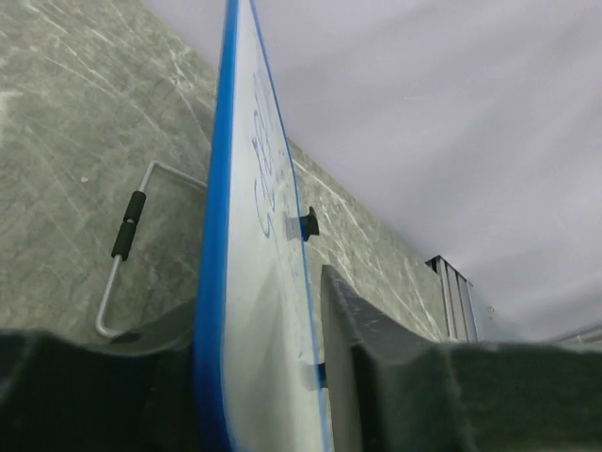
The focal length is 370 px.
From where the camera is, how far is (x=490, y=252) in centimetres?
59.5

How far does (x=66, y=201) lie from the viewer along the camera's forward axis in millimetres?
240

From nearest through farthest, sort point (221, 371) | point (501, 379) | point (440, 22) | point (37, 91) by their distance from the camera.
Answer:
point (501, 379), point (221, 371), point (37, 91), point (440, 22)

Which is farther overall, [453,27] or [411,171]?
[411,171]

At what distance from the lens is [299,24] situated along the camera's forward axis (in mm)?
446

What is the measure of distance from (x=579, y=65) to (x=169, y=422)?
0.54 m

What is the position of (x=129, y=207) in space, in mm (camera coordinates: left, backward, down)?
(124, -267, -15)

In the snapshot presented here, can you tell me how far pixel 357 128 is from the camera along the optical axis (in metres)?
0.51

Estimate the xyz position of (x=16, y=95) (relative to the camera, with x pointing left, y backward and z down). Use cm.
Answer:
(20.1, -25.8, -9.4)

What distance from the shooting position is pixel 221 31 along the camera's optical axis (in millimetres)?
465

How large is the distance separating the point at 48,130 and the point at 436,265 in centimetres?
55.1

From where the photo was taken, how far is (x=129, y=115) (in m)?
0.32

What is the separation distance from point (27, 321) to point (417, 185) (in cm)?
48.4

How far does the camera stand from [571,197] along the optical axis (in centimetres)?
51.4

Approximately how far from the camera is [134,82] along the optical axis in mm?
349

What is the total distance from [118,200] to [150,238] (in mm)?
37

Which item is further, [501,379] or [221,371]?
[221,371]
